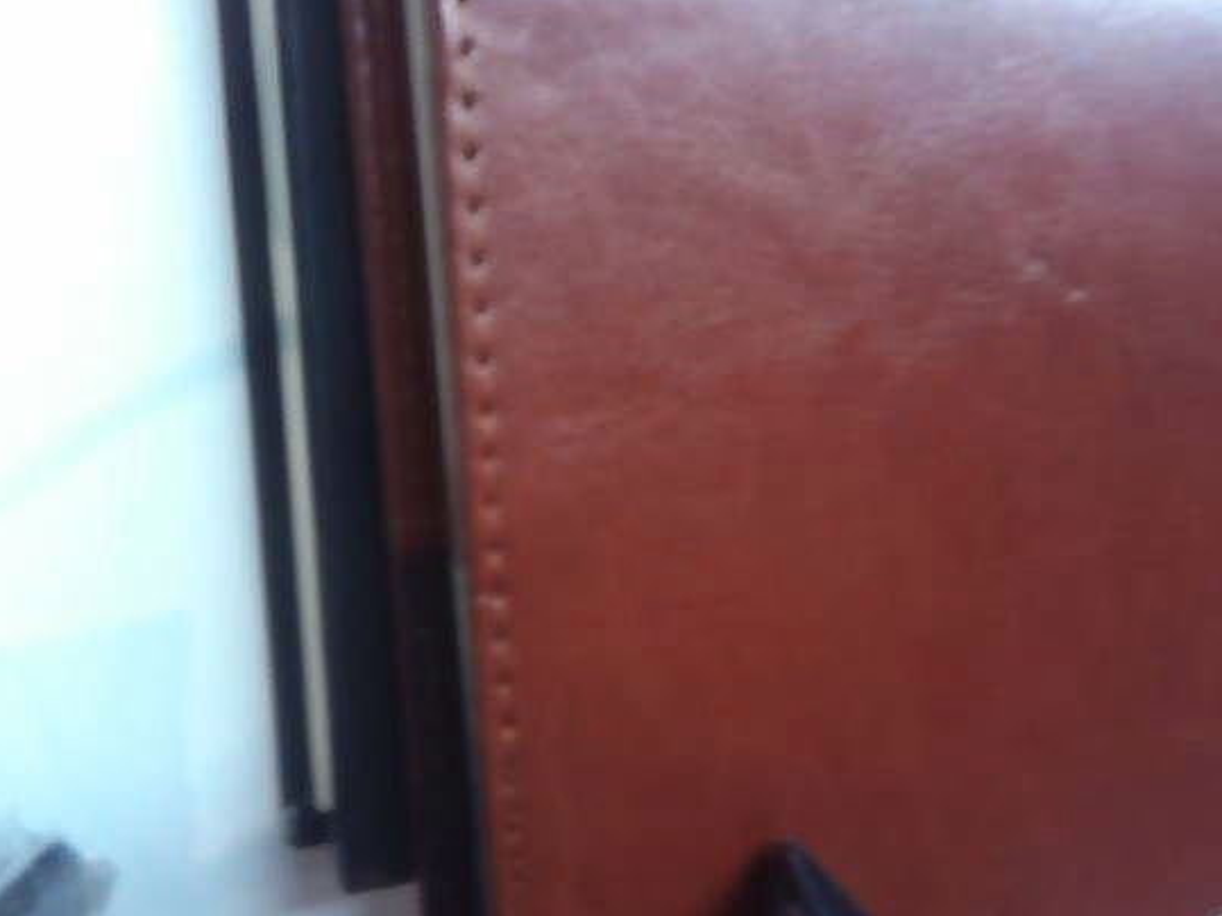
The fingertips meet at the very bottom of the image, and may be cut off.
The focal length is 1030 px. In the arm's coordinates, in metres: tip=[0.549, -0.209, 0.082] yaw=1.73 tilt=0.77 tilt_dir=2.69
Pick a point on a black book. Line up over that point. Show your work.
Black book: at (357, 601)
Where the gripper would land: (372, 851)
Gap right in the image ≈ -0.003 m
Gap up in the image ≈ 0.025 m
Image right, in the arm's axes = (cos(yaw), sin(yaw)) = (cos(1.73), sin(1.73)) = (-0.159, 0.987)
Image up, in the arm's axes = (-sin(yaw), cos(yaw)) = (-0.987, -0.159)
Move = gap right * image right + gap up * image up = -0.003 * (-0.159, 0.987) + 0.025 * (-0.987, -0.159) = (-0.024, -0.007) m
New position = tip + move = (0.549, -0.209) + (-0.024, -0.007) = (0.525, -0.216) m
Distance to move = sqrt((-0.024)^2 + (-0.007)^2) = 0.025 m
Already lined up (within 0.02 m)? 0.025 >= 0.02, so no
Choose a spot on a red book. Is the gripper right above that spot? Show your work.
Red book: at (835, 422)
Where the gripper would land: (372, 851)
Gap right in the image ≈ 0.037 m
Gap up in the image ≈ 0.044 m
Image right, in the arm's axes = (cos(yaw), sin(yaw)) = (cos(1.73), sin(1.73)) = (-0.159, 0.987)
Image up, in the arm's axes = (-sin(yaw), cos(yaw)) = (-0.987, -0.159)
Move = gap right * image right + gap up * image up = 0.037 * (-0.159, 0.987) + 0.044 * (-0.987, -0.159) = (-0.049, 0.030) m
New position = tip + move = (0.549, -0.209) + (-0.049, 0.030) = (0.500, -0.179) m
Distance to move = sqrt((-0.049)^2 + 0.030^2) = 0.057 m
Lined up (within 0.02 m)? 0.057 >= 0.02, so no
